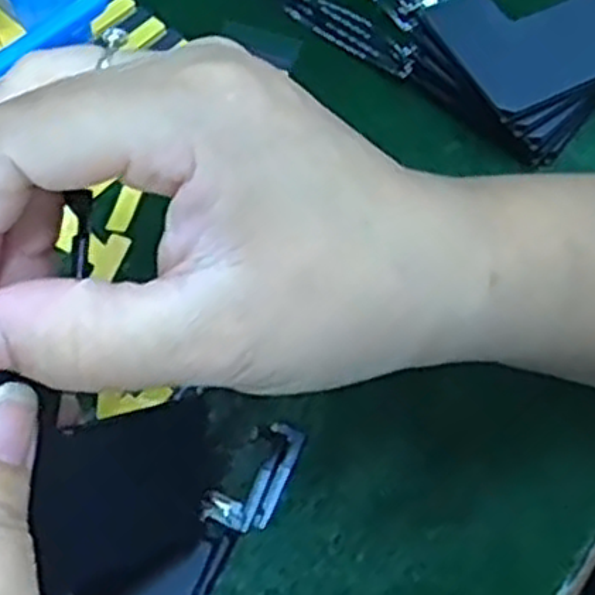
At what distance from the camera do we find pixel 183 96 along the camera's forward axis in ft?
0.53

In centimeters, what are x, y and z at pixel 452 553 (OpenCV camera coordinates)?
(4.5, 7.2, 27.6)

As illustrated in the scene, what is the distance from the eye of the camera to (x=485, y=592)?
10.76 inches

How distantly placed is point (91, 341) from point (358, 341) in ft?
0.17

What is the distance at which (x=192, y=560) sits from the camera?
10.30 inches

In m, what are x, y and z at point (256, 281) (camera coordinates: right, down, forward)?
(-0.008, -0.003, 0.169)

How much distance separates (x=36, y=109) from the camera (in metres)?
0.16

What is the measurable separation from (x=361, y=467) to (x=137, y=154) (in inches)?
5.94

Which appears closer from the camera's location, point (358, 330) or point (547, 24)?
point (358, 330)

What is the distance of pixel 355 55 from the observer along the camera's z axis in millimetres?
349

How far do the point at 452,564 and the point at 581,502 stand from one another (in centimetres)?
4.5

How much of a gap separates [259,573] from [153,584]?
0.03m

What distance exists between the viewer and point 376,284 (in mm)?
175

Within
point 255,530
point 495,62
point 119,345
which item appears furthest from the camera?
point 495,62

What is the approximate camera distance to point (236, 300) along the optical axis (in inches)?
6.68

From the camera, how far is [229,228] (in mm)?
168

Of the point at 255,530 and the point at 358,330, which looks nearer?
the point at 358,330

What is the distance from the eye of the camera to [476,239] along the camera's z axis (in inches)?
7.67

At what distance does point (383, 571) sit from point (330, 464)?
0.108ft

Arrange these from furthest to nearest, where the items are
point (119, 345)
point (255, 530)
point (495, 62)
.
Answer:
point (495, 62), point (255, 530), point (119, 345)

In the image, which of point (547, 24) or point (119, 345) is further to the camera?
point (547, 24)

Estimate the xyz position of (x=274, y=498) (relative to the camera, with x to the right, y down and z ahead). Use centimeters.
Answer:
(-0.7, 5.7, 27.7)

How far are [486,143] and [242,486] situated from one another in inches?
6.02
